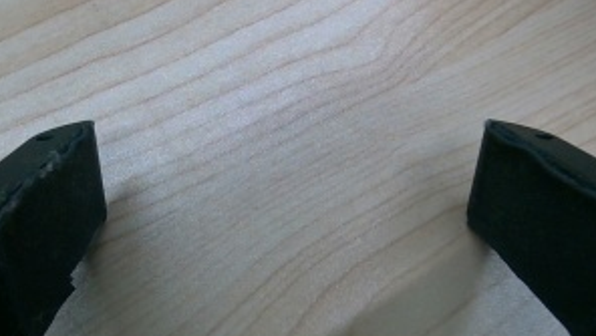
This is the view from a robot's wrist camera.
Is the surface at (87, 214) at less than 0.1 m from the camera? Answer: Yes.
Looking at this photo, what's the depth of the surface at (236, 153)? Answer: The camera is 10.3 cm from the surface at (236, 153).
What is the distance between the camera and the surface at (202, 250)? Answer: Roughly 9.3 cm from the viewpoint.
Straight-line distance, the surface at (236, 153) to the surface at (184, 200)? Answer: Close to 1.6 cm.
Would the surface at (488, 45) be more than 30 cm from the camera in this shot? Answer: No.
